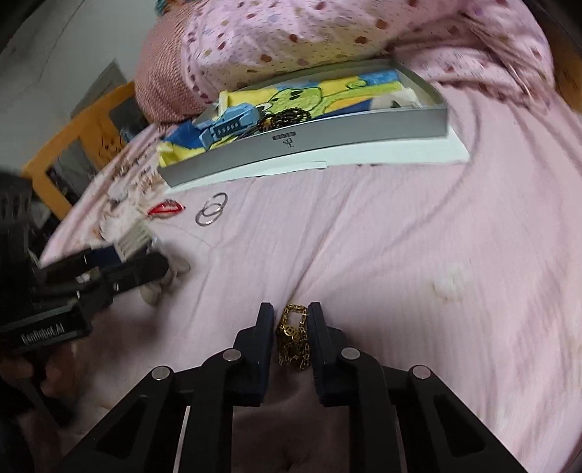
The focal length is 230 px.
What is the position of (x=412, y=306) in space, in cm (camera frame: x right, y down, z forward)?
(6.0, 3.4, 10.1)

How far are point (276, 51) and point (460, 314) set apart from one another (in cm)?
41.4

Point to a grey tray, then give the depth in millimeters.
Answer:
(312, 137), 209 millimeters

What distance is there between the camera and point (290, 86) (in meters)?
0.37

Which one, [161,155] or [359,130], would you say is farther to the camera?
[161,155]

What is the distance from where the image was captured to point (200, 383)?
0.190 ft

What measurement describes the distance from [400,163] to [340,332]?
0.485ft

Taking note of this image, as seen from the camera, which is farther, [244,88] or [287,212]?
[244,88]

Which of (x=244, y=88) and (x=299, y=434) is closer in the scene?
(x=299, y=434)

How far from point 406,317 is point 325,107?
283mm

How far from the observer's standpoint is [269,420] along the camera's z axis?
0.08 m

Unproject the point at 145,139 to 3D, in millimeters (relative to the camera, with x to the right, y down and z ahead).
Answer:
(-390, -269, 507)

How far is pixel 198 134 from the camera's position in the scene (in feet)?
1.13

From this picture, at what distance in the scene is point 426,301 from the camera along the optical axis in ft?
0.33

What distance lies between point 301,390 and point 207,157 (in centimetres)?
23.9

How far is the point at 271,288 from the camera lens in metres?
0.14

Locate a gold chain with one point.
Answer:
(293,337)

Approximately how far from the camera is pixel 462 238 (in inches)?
4.39

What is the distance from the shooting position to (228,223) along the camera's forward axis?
18.9cm
